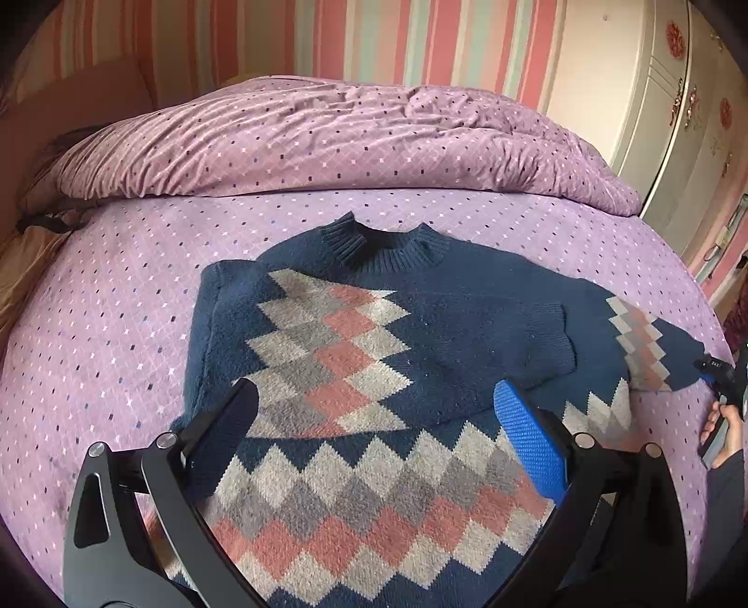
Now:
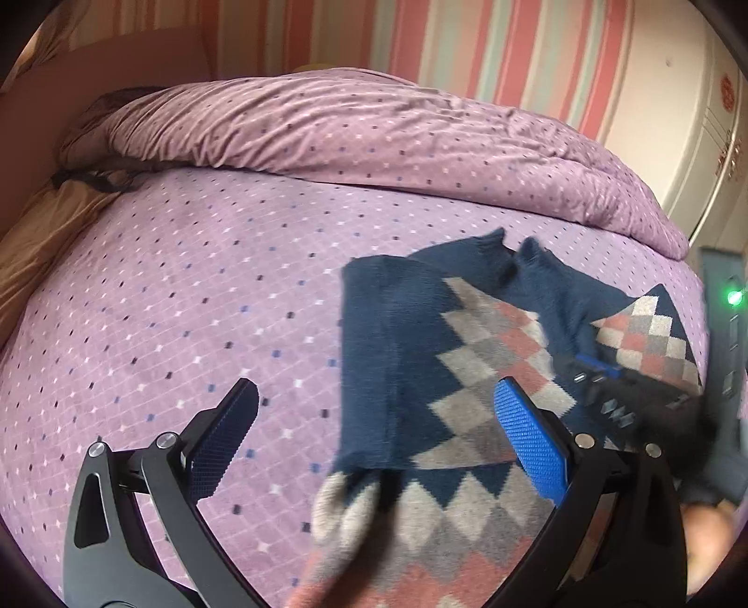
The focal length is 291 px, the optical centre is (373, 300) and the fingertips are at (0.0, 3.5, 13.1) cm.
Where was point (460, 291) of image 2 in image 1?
[286, 281]
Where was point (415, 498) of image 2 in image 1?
[234, 466]
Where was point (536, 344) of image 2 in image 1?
[371, 323]
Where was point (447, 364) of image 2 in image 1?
[254, 347]
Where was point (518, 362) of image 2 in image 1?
[339, 343]
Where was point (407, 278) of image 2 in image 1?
[238, 277]
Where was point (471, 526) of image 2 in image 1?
[273, 495]
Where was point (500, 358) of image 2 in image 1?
[317, 339]
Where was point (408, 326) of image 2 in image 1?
[226, 318]
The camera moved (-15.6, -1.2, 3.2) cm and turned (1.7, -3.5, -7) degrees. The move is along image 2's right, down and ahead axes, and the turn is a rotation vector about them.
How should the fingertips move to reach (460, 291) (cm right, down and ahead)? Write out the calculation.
Same point in image 1: (286, 281)
Lens distortion: small
Without the rotation = (286, 281) rotated by (-1.7, 3.5, 7) degrees = (308, 281)
Shift in x = 308 - 460 = -152 px
Pixels from centre = 308 - 373 = -65 px
Depth = (focal length · move right - pixels from centre · move ahead) / shift = (291 · (-15.6) - (-65) · 3.2) / (-152) = (-4539.6 - (-208)) / (-152) = -4331.6 / (-152) = 28.5 cm
Right of the camera ≈ 8.8 cm
Down from the camera ≈ -0.9 cm
Offset = (right, down, depth) - fingertips = (8.8, -0.9, 28.5) - (0.0, 3.5, 13.1) = (8.8, -4.4, 15.4) cm
Between the fingers? no
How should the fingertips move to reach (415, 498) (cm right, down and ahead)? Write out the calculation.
Same point in image 1: (234, 466)
Lens distortion: too large to triangulate
Estimated depth ≈ 16.8 cm
Right of the camera ≈ 2.9 cm
Down from the camera ≈ 13.9 cm
Offset = (right, down, depth) - fingertips = (2.9, 13.9, 16.8) - (0.0, 3.5, 13.1) = (2.9, 10.4, 3.7) cm
Between the fingers? no
